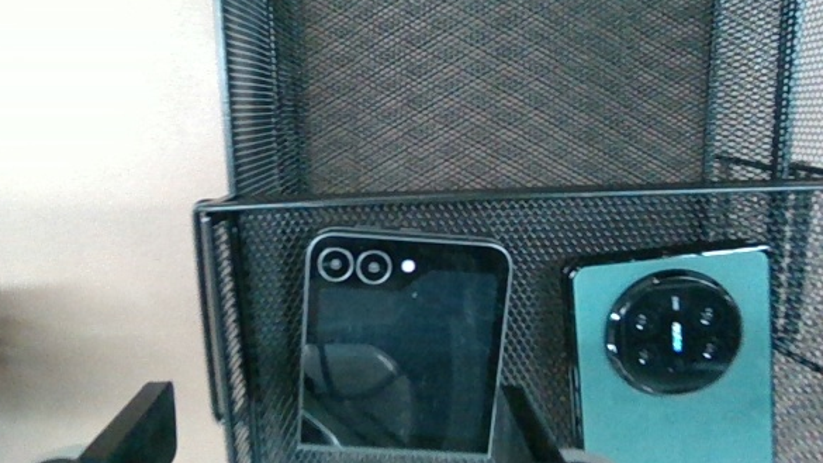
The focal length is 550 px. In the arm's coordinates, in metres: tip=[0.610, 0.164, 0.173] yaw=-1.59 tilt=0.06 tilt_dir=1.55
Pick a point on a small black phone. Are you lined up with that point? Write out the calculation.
Small black phone: pixel (408, 348)
Going straight down, the gripper lands at: (351, 352)
Error right in the picture ≈ 0.021 m
Error up in the picture ≈ 0.001 m
Picture right, in the arm's axes = (cos(yaw), sin(yaw)) = (cos(-1.59), sin(-1.59)) = (-0.019, -1.000)
Picture up, in the arm's axes = (-sin(yaw), cos(yaw)) = (1.000, -0.019)
Move = error right * picture right + error up * picture up = 0.021 * (-0.019, -1.000) + 0.001 * (1.000, -0.019) = (0.001, -0.021) m
New position = tip + move = (0.610, 0.164) + (0.001, -0.021) = (0.611, 0.143) m
Distance to move = sqrt(0.001^2 + (-0.021)^2) = 0.021 m
Lined up (within 0.02 m)? 0.021 >= 0.02, so no
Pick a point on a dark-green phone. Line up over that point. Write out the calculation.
Dark-green phone: pixel (675, 380)
Going straight down, the gripper lands at: (351, 352)
Error right in the picture ≈ 0.117 m
Error up in the picture ≈ -0.010 m
Picture right, in the arm's axes = (cos(yaw), sin(yaw)) = (cos(-1.59), sin(-1.59)) = (-0.019, -1.000)
Picture up, in the arm's axes = (-sin(yaw), cos(yaw)) = (1.000, -0.019)
Move = error right * picture right + error up * picture up = 0.117 * (-0.019, -1.000) + (-0.010) * (1.000, -0.019) = (-0.012, -0.117) m
New position = tip + move = (0.610, 0.164) + (-0.012, -0.117) = (0.598, 0.047) m
Distance to move = sqrt((-0.012)^2 + (-0.117)^2) = 0.118 m
Lined up before moving (within 0.02 m)? 0.118 >= 0.02, so no
